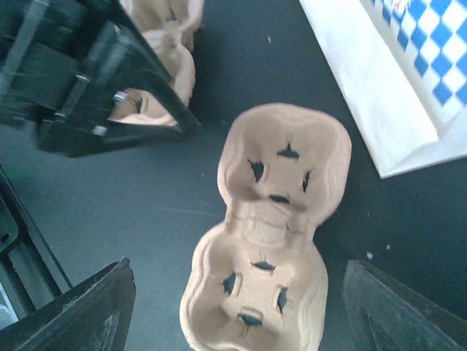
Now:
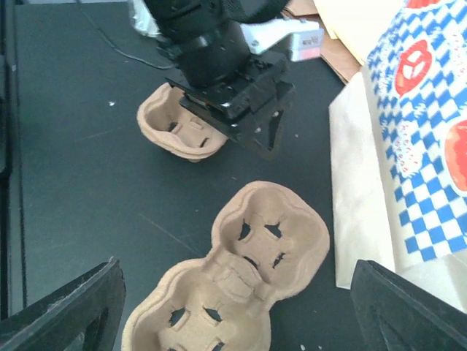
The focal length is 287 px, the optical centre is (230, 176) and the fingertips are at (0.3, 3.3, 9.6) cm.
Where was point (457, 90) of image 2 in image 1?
out of view
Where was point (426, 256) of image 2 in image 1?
[464, 97]
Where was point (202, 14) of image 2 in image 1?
out of view
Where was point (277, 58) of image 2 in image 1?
out of view
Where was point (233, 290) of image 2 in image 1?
[265, 238]
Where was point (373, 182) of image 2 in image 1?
[372, 40]
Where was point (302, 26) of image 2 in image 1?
out of view
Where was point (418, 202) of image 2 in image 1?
[429, 35]
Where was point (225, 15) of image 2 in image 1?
out of view
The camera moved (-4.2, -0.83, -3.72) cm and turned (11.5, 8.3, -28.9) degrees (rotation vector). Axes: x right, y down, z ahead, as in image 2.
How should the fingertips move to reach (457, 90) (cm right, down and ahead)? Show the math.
Match in image 1: out of view, so can't triangulate
Estimated depth ≈ 20.8 cm
Right of the camera ≈ 16.7 cm
Down from the camera ≈ -6.3 cm
Offset = (right, down, depth) - fingertips = (16.7, -6.3, 20.8) - (0.3, 3.3, 9.6) = (16.4, -9.6, 11.2) cm
Is that point where the fingertips would close? no
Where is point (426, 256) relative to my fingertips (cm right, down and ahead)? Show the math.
Match in image 1: (464, 97)
Lens distortion: small
With the camera's turn undone = (464, 97) rotated by (-11.5, -8.3, 28.9) degrees = (398, 259)
Parallax in x = 398 - 426 = -28 px
Pixels from centre = 398 - 230 = 168 px
Depth = (focal length * move right - pixels from centre * move ahead) / parallax = (287 * (-4.2) - 168 * (-3.72)) / (-28) = (-1205.4 - (-624.96)) / (-28) = -580.44 / (-28) = 20.7 cm
Right of the camera ≈ 14.4 cm
Down from the camera ≈ 5.8 cm
Offset = (right, down, depth) - fingertips = (14.4, 5.8, 20.7) - (0.3, 3.3, 9.6) = (14.1, 2.5, 11.1) cm
Is that point where the fingertips would close? no
